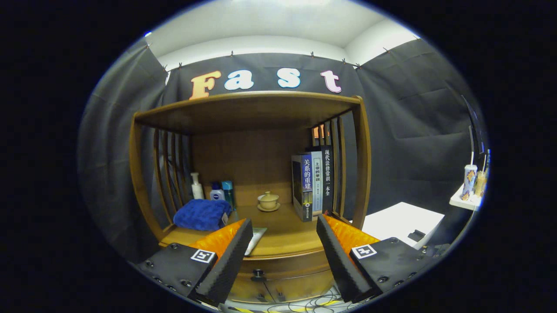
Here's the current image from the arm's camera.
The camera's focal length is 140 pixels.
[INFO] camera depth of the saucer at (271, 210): 54.8 cm
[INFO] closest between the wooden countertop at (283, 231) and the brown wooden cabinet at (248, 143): the wooden countertop
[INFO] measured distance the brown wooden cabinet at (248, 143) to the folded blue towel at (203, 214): 38.8 cm
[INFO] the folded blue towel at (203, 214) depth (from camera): 39.2 cm
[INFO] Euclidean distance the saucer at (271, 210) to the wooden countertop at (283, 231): 16.2 cm
